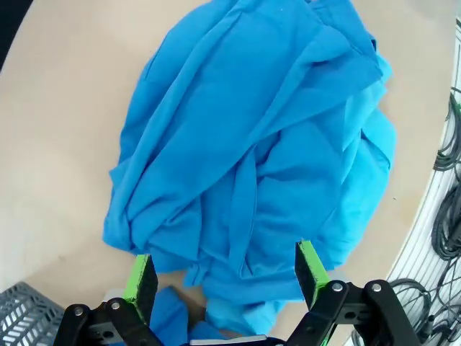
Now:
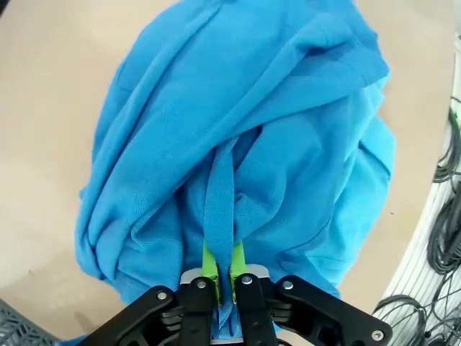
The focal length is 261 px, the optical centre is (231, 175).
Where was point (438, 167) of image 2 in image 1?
[441, 157]
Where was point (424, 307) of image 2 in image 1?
[429, 291]
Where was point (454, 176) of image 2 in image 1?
[457, 164]
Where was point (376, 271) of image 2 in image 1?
[380, 252]
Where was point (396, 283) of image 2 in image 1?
[402, 267]
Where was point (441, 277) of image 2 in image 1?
[446, 262]
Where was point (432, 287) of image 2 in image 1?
[437, 273]
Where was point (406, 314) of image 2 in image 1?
[412, 298]
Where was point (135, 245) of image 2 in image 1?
[169, 225]
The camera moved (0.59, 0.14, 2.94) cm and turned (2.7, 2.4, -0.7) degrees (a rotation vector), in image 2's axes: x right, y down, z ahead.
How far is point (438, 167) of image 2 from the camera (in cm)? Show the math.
In image 1: (441, 157)
Lens distortion: too large to triangulate
Estimated depth ≈ 41.7 cm
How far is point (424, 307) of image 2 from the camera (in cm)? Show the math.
In image 1: (429, 291)
Lens distortion: too large to triangulate
Estimated depth ≈ 45.0 cm
